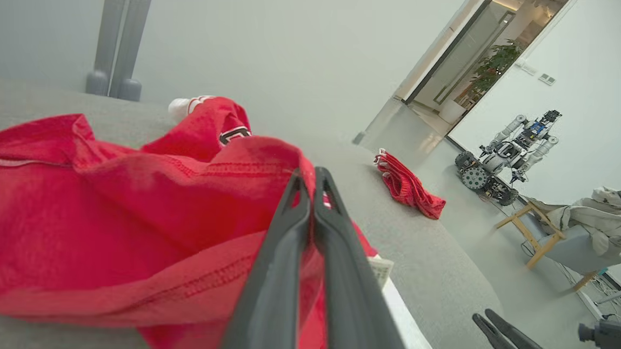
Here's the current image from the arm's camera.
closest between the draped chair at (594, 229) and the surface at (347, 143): surface at (347, 143)
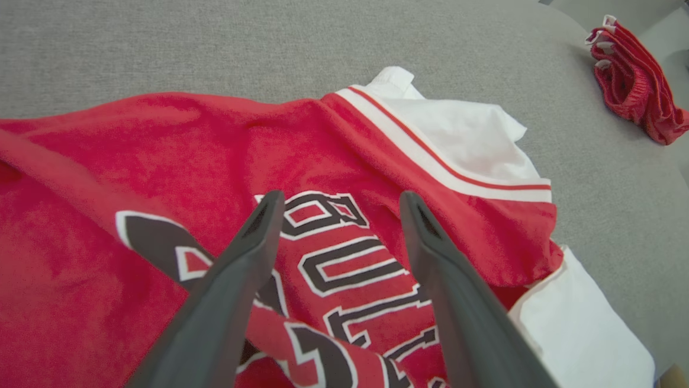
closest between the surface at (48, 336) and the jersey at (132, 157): surface at (48, 336)
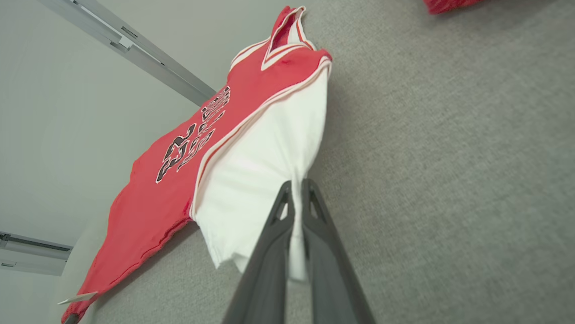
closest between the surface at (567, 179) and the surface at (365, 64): surface at (567, 179)
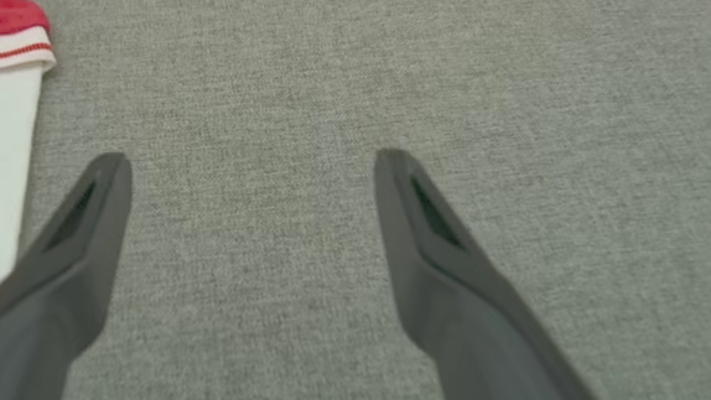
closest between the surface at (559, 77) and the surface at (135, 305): surface at (135, 305)
